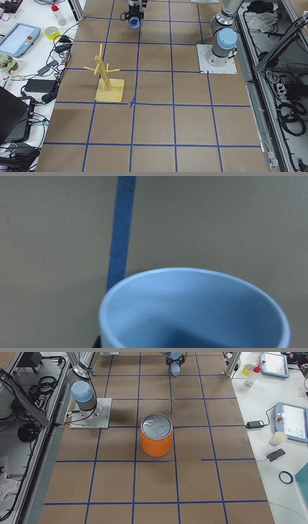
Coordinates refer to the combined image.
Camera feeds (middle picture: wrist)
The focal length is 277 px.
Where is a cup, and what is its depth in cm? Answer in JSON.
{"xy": [209, 326], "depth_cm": 15.6}
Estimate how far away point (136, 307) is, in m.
0.153
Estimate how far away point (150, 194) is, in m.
0.161
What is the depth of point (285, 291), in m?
0.174
